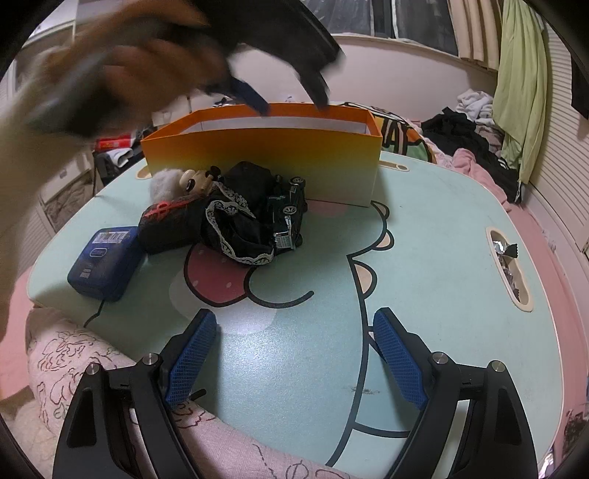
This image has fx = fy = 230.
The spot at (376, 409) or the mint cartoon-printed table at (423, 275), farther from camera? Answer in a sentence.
From the camera's viewpoint, the farther of the spot at (376, 409) and the mint cartoon-printed table at (423, 275) is the mint cartoon-printed table at (423, 275).
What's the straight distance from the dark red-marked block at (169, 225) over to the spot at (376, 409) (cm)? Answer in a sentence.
The dark red-marked block at (169, 225) and the spot at (376, 409) sit about 17.8 cm from each other.
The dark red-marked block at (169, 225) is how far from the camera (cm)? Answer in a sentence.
Measured from the camera, the dark red-marked block at (169, 225) is 15.1 cm away.
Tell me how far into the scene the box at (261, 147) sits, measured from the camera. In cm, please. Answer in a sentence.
The box at (261, 147) sits 17.6 cm from the camera.
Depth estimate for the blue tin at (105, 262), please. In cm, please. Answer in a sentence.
The blue tin at (105, 262) has a depth from the camera of 12.8 cm.
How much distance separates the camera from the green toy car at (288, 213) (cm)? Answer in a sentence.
From the viewpoint of this photo, the green toy car at (288, 213) is 15.6 cm away.
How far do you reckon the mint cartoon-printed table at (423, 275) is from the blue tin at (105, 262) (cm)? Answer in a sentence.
The mint cartoon-printed table at (423, 275) and the blue tin at (105, 262) are 24.3 cm apart.
